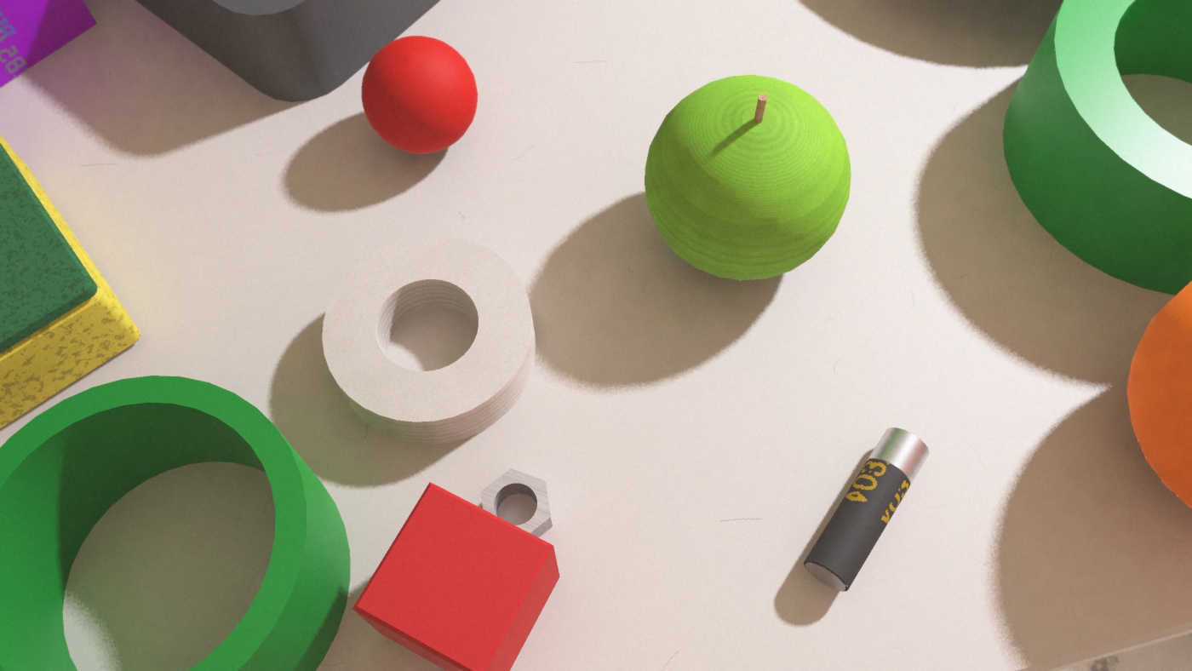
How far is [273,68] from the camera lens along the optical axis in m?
0.362

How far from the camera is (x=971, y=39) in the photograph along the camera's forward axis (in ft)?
1.269

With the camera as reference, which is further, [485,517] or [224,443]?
[224,443]

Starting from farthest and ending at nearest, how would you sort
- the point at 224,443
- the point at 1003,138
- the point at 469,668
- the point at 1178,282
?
the point at 1003,138, the point at 1178,282, the point at 224,443, the point at 469,668

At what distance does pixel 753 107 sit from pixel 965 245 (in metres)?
0.099

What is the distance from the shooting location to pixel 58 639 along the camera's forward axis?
0.947ft

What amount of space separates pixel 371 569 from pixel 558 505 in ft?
0.191

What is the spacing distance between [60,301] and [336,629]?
0.412 ft

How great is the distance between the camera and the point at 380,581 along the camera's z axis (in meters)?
0.261

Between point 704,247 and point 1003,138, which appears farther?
point 1003,138

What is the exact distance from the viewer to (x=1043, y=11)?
1.287 ft

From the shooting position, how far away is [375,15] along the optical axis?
37.4 cm

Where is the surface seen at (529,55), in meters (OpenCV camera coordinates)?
(-0.025, -0.106, 0.386)

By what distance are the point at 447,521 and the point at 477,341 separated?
65 mm

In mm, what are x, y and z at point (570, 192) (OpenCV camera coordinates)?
(-9, -50, 359)

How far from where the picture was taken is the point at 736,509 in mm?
307

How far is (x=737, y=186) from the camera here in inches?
11.57
